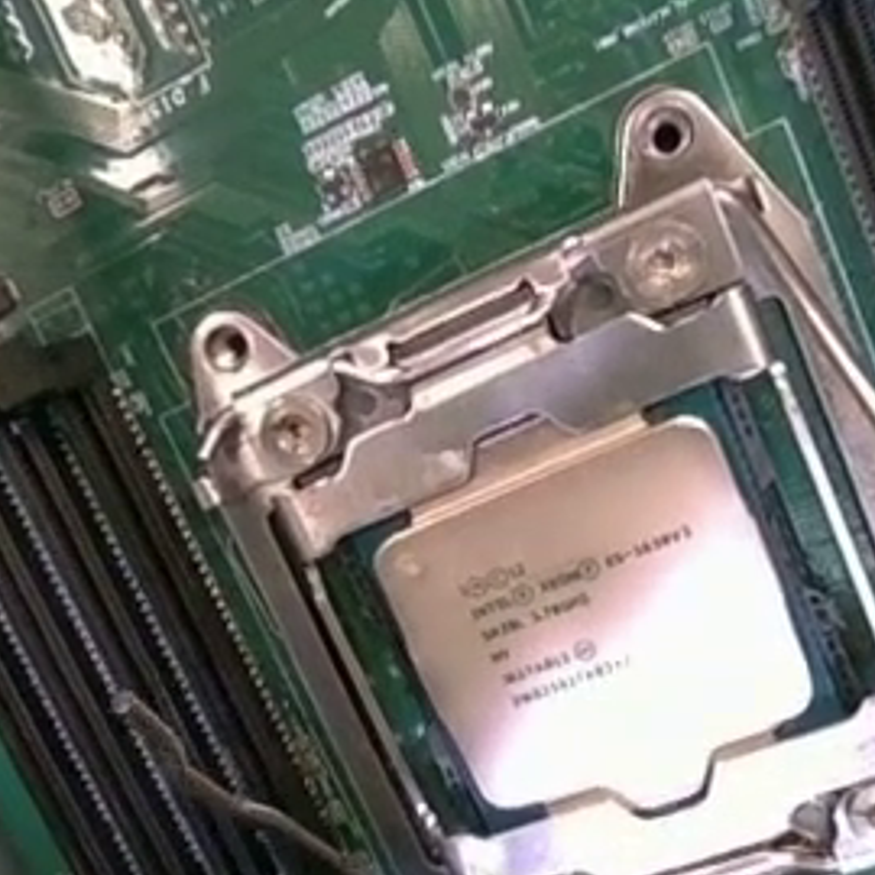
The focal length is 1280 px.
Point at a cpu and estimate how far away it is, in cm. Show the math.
Pixel: (610, 627)
Opposite edges: (439, 714), (774, 558)
Size in pixels = √((774 - 439)² + (714 - 558)²) = 370 px
Real size ≈ 4.3 cm
Distance = focal length × real size / size in pixels = 1280 × 4.3 / 370 = 14.9 cm
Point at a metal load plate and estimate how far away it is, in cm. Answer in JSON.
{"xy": [727, 319], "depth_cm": 13.8}
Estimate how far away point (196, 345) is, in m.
0.16
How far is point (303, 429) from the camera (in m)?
0.15
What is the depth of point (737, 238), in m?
0.14
